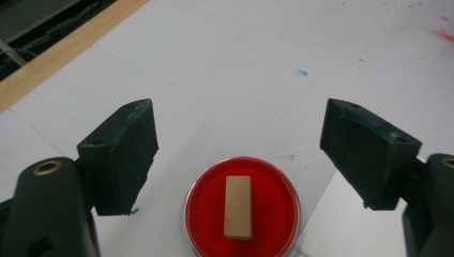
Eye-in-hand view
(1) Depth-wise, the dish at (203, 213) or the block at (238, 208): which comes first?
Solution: the block
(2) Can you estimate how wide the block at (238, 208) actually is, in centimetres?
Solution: 1.5 centimetres
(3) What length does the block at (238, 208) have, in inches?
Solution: 1.4 inches
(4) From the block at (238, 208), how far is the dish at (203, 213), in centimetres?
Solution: 3.6 centimetres
